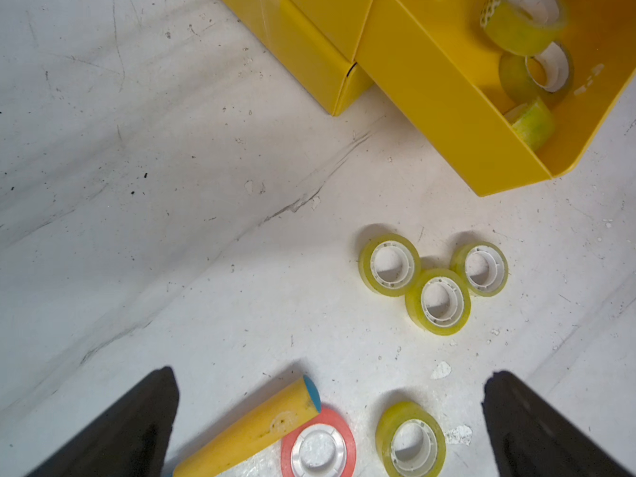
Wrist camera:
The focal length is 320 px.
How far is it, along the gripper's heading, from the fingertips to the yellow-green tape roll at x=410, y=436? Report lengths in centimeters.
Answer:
8.4 cm.
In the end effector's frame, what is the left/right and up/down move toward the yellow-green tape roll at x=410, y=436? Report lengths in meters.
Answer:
Aligning the claw with the yellow-green tape roll at x=410, y=436 in the gripper's own frame takes 0.058 m to the right and 0.171 m down.
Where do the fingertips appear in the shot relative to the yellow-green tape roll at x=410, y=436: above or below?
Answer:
The fingertips appear above the yellow-green tape roll at x=410, y=436 in the shot.
